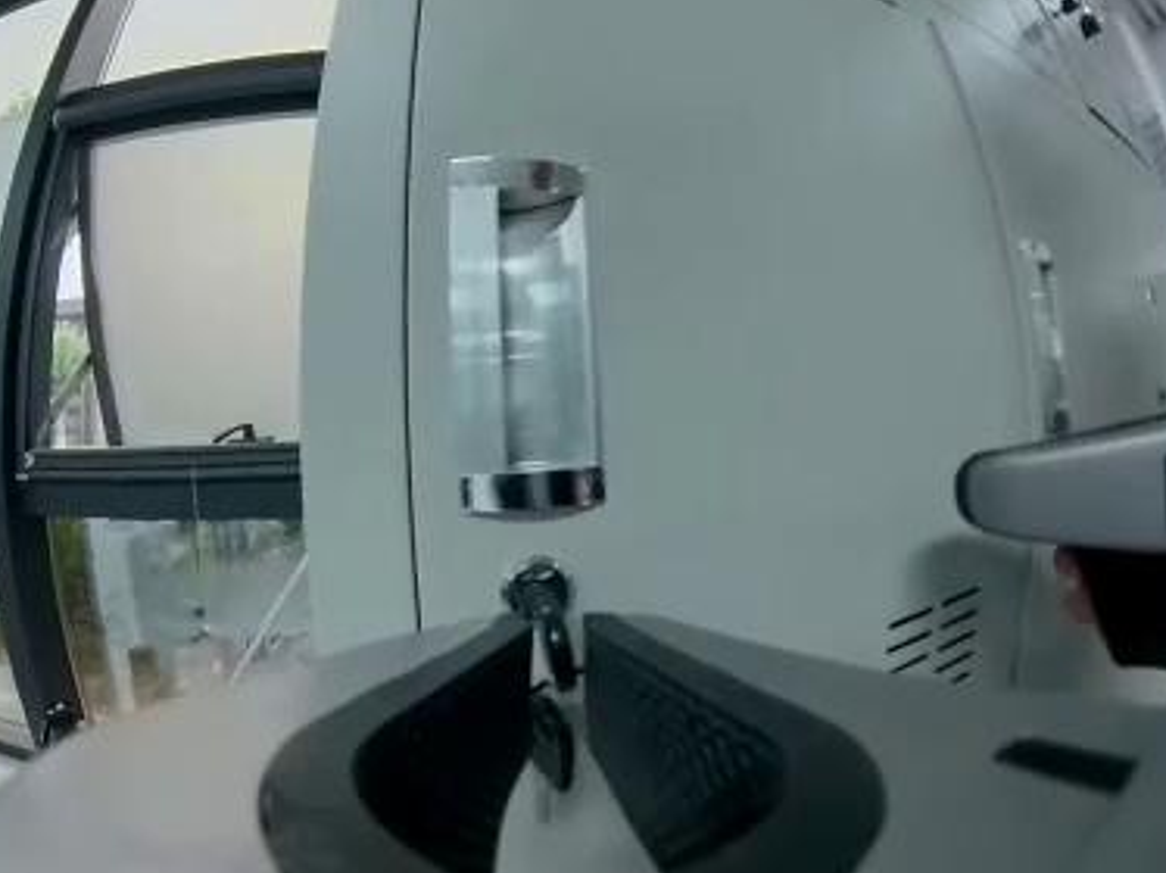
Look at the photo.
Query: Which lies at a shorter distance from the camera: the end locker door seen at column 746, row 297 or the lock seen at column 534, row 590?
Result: the lock
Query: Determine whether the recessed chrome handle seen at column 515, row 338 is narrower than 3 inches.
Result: yes
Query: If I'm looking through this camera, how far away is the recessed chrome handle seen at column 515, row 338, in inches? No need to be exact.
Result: 5 inches
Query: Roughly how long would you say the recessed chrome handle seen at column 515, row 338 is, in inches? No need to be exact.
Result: 4 inches
